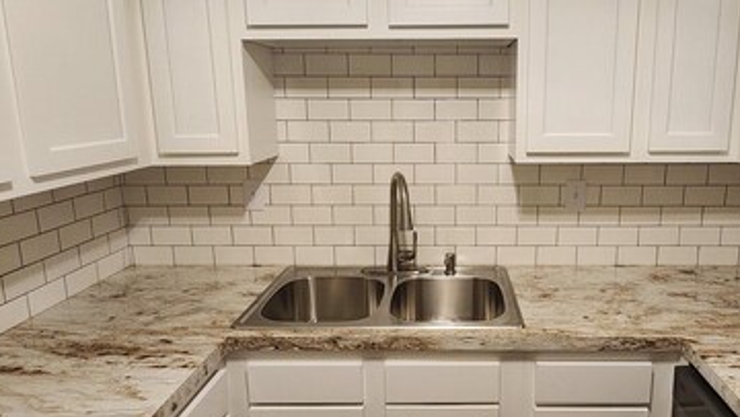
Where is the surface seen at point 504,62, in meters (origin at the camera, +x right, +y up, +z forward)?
(0.49, 0.52, 1.83)

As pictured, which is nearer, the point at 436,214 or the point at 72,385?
the point at 72,385

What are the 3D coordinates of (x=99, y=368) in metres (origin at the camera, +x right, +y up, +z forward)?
(-0.61, -0.37, 1.35)

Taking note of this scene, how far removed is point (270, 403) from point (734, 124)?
5.39 ft

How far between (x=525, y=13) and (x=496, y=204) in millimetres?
698

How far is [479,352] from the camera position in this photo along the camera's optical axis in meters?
1.46

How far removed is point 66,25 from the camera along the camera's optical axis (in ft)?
4.75

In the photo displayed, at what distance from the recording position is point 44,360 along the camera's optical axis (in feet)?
4.69

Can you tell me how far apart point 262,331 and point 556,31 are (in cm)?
123

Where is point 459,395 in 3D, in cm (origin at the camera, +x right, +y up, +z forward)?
(27, -53, 148)

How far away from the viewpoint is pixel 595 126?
1.58m

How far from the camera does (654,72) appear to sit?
1.51m

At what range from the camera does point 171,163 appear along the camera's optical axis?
1825mm

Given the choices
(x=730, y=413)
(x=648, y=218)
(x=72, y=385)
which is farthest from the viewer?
(x=648, y=218)

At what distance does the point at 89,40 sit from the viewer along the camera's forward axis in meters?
1.53

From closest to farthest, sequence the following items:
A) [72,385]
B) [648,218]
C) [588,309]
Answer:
[72,385]
[588,309]
[648,218]

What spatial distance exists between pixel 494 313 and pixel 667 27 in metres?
1.06

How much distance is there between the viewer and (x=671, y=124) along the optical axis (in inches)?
60.6

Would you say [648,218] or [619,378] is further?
[648,218]

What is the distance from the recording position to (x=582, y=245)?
1.89m

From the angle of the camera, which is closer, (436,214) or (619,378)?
(619,378)

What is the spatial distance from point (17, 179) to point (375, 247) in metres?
1.10

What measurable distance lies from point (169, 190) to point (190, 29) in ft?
2.14
